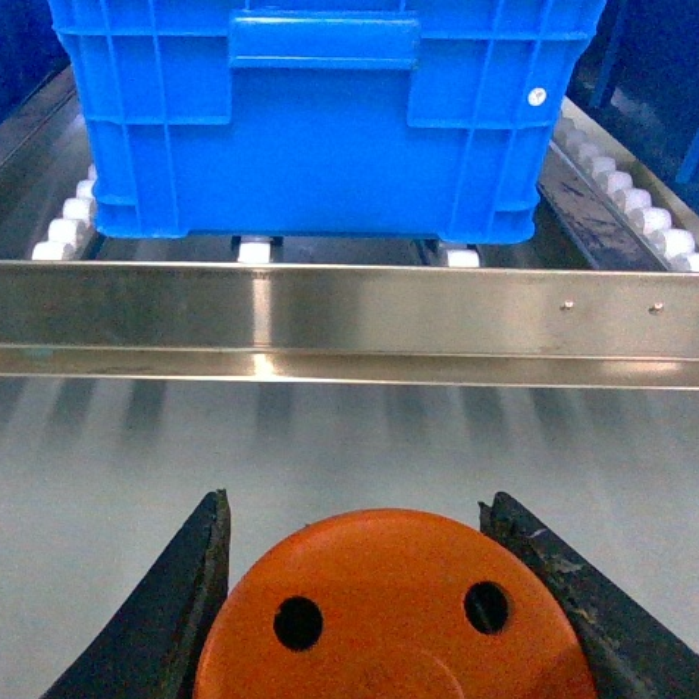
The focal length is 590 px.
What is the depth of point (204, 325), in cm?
37.7
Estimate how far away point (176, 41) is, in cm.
32.0
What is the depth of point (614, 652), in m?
0.065
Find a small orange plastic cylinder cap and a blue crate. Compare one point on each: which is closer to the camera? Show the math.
Small orange plastic cylinder cap: pixel (389, 605), depth ~ 6.9 cm
Blue crate: pixel (243, 116), depth ~ 34.7 cm
Compare the depths: 6.9 < 34.7
Closer to the camera: small orange plastic cylinder cap
